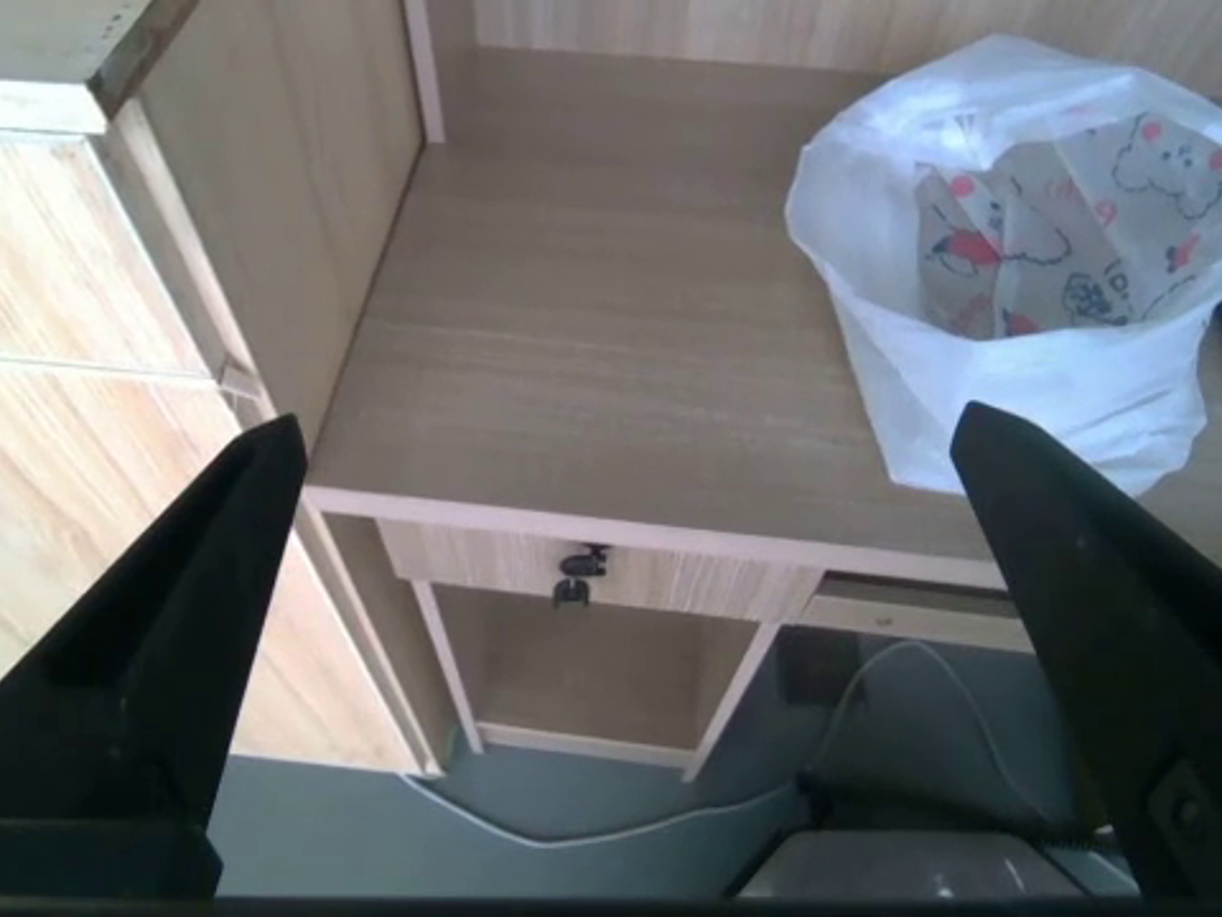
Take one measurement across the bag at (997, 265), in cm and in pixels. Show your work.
Real span ≈ 25.5 cm
Opposite edges: (791, 178), (1197, 350)
Apparent span = √((1197 - 791)² + (350 - 178)²) = 441 px
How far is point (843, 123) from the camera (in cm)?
59.8
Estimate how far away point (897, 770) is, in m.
1.085
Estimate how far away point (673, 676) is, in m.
1.031
